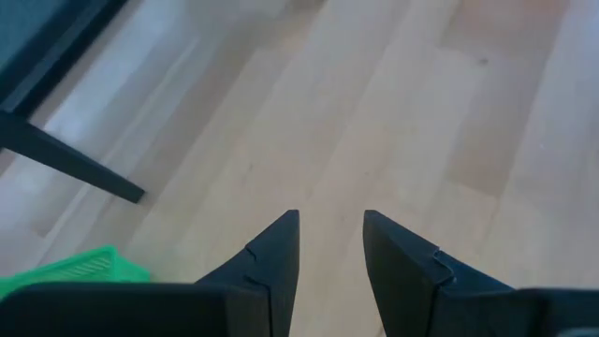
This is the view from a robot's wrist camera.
**Question:** From this vantage point, how far off is the spot at (488, 215)?
**Answer:** around 0.236 metres

**Question:** From this vantage point, how far off is the spot at (522, 184)?
**Answer:** around 0.240 metres

**Question:** From this vantage point, how far off is the spot at (265, 155)?
**Answer:** around 0.296 metres

